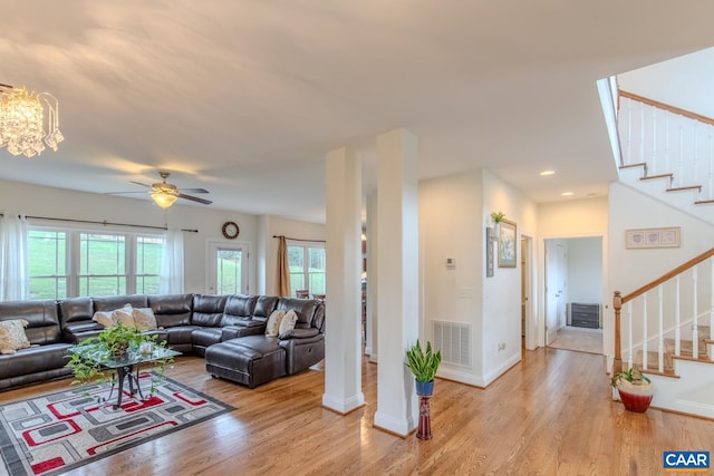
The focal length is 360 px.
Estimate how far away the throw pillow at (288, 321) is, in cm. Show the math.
Endpoints: (292, 309), (280, 337)
Real size ~ 42.2 cm
Apparent size = sqrt((292 - 280)**2 + (337 - 309)**2) = 30 px
Depth = focal length * real size / apparent size = 360 * 42.2 / 30 = 506.4 cm
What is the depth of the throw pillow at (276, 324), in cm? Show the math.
Endpoints: (279, 310), (269, 336)
Real size ~ 40.7 cm
Apparent size = sqrt((279 - 269)**2 + (336 - 310)**2) = 28 px
Depth = focal length * real size / apparent size = 360 * 40.7 / 28 = 523.3 cm
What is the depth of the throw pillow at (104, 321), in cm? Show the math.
Endpoints: (92, 319), (116, 319)
Real size ~ 34.3 cm
Apparent size = 116 - 92 = 24 px
Depth = focal length * real size / apparent size = 360 * 34.3 / 24 = 514.5 cm
